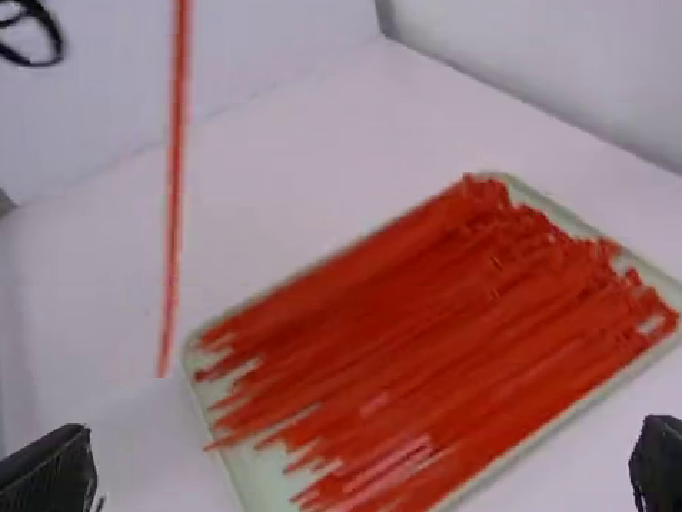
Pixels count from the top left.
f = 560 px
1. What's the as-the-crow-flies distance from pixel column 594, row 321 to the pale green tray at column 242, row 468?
29.3 centimetres
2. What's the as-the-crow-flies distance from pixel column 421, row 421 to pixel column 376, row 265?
16.7 centimetres
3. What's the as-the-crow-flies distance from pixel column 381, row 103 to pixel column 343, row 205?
21.3 centimetres
